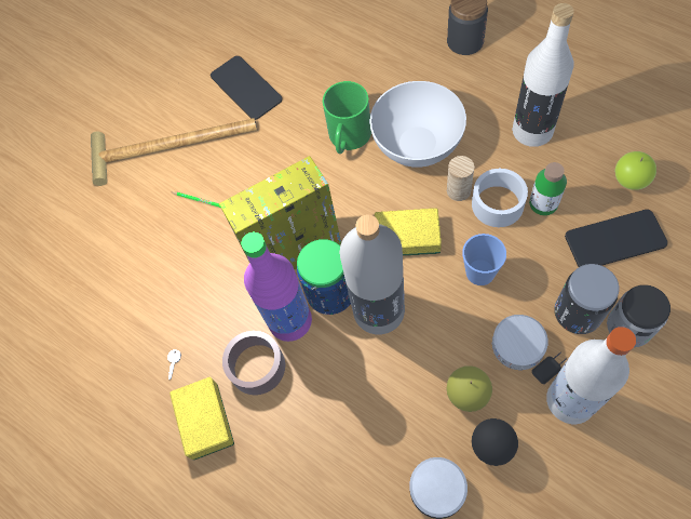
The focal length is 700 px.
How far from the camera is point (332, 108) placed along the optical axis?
131.7cm

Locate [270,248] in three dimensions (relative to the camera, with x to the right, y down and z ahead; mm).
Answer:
(-121, -18, 1124)

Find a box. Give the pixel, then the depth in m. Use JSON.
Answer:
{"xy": [285, 210], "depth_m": 1.055}

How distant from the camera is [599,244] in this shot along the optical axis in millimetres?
1189

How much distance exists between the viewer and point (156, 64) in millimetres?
1462

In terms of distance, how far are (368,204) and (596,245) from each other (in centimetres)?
40.4

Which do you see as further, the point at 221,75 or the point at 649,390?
the point at 221,75

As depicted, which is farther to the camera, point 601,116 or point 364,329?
point 601,116

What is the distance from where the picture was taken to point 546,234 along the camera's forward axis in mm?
1215

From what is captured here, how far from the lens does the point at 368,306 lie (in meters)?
1.051

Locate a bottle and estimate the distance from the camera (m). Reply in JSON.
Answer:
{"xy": [374, 275], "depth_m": 0.951}

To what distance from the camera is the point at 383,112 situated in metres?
1.305

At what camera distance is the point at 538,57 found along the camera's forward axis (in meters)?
1.115

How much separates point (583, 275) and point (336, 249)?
380 millimetres

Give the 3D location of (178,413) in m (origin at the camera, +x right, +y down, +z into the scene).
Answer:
(-0.263, 0.243, 1.098)

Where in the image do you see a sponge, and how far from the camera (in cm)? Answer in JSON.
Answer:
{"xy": [201, 418], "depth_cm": 109.1}

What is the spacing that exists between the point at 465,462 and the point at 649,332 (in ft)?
1.114

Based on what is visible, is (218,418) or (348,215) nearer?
(218,418)

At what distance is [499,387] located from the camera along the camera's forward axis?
1110 mm

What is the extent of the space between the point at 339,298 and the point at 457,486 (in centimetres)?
33.9
